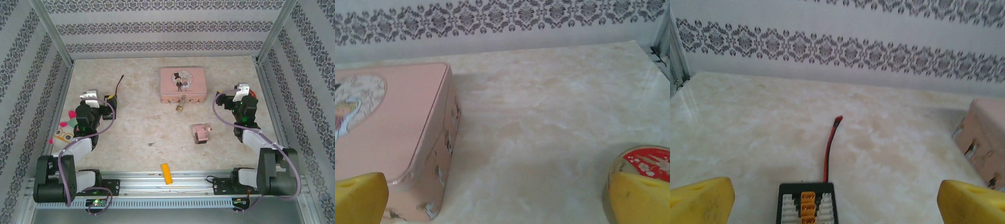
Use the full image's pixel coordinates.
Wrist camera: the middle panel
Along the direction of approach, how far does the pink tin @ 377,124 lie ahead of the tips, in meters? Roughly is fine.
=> 0.13 meters from the fingertips.
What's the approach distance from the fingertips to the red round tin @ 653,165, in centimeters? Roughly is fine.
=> 10 centimeters forward.
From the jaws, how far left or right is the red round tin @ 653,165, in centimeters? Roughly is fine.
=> From here, 15 centimeters to the right.
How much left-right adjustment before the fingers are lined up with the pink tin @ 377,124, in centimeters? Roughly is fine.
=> 13 centimeters to the left, approximately.
